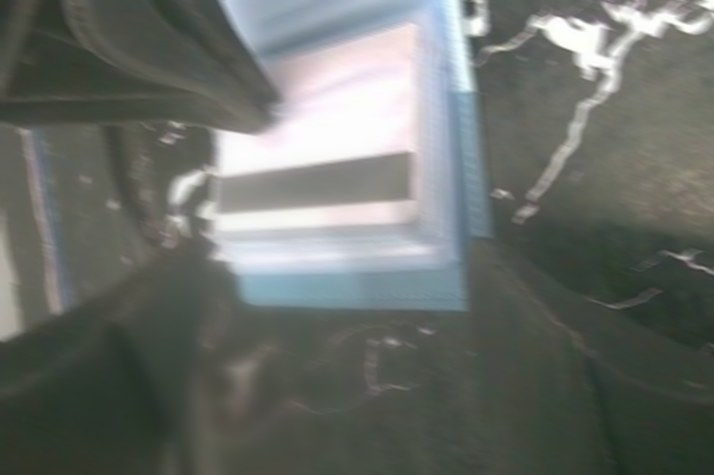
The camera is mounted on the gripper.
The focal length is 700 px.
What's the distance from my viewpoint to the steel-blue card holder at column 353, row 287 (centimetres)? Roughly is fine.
21 centimeters.

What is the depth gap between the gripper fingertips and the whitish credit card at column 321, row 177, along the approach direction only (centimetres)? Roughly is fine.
5 centimeters.

